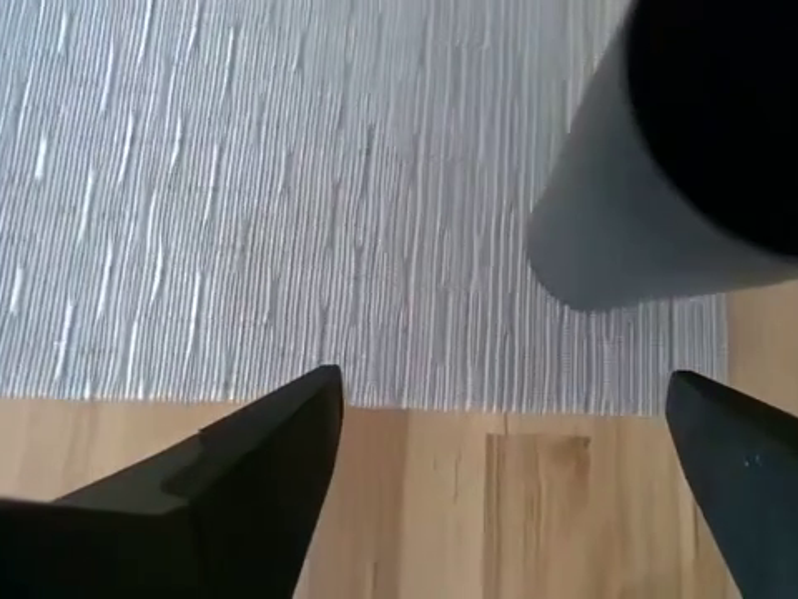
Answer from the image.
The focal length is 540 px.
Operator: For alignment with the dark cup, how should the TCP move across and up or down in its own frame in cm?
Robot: right 2.9 centimetres; up 3.5 centimetres
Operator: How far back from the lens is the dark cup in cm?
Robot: 11.0 centimetres
